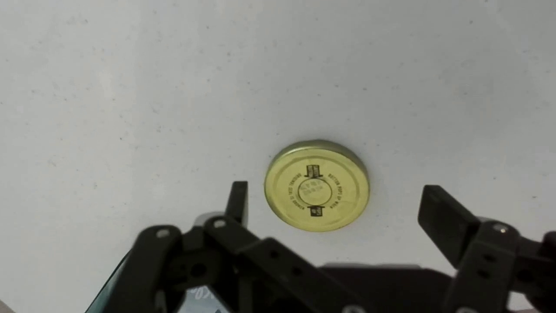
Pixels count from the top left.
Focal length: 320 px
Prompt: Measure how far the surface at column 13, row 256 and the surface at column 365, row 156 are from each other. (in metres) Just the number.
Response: 0.333

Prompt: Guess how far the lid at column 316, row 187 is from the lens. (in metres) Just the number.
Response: 0.200

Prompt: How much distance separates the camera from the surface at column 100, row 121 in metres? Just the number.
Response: 0.209

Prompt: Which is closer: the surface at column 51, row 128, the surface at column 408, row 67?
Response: surface at column 408, row 67

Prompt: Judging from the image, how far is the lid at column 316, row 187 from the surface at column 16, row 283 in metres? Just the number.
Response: 0.333

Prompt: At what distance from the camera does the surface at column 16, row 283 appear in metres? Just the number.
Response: 0.324

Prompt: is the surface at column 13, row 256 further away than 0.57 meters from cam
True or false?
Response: false

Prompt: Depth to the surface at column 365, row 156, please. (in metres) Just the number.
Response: 0.195

